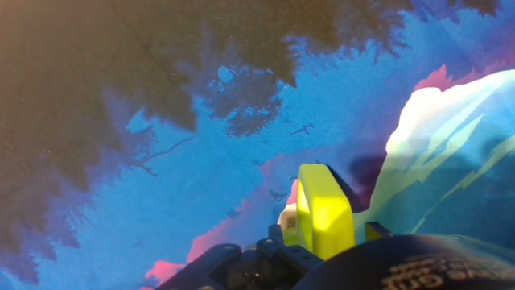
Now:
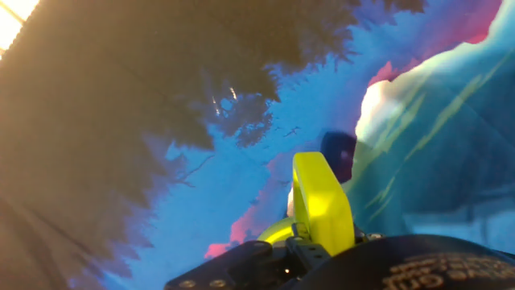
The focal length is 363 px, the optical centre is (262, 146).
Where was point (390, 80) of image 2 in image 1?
[442, 89]
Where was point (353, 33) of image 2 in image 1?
[405, 21]
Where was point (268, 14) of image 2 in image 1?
out of view
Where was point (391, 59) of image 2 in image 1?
[447, 63]
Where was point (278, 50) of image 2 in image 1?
[307, 21]
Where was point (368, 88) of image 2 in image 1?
[413, 93]
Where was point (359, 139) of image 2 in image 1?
[389, 157]
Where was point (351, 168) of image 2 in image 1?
[371, 195]
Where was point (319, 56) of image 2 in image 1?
[358, 40]
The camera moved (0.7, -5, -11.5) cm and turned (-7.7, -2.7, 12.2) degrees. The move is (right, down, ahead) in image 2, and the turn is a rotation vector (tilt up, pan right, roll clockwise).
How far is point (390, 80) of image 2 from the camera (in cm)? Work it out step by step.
Match in image 1: (442, 89)
Lens distortion: small
Without the rotation = (442, 89) rotated by (7.7, 2.7, -12.2) degrees = (449, -6)
Disparity in y = -6 - 80 = -86 px
Pixels from centre = -6 - 146 = -152 px
Depth = (focal length · move down - pixels from centre · move ahead) / disparity = (363 · (-5) - (-152) · (-11.5)) / (-86) = (-1815 - 1748) / (-86) = -3563 / (-86) = 41.4 cm
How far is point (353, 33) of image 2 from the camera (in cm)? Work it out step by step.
Match in image 1: (405, 21)
Lens distortion: small
Without the rotation = (405, 21) rotated by (7.7, 2.7, -12.2) degrees = (397, -72)
Disparity in y = -72 - 33 = -105 px
Pixels from centre = -72 - 146 = -218 px
Depth = (focal length · move down - pixels from centre · move ahead) / disparity = (363 · (-5) - (-218) · (-11.5)) / (-105) = (-1815 - 2507) / (-105) = -4322 / (-105) = 41.2 cm
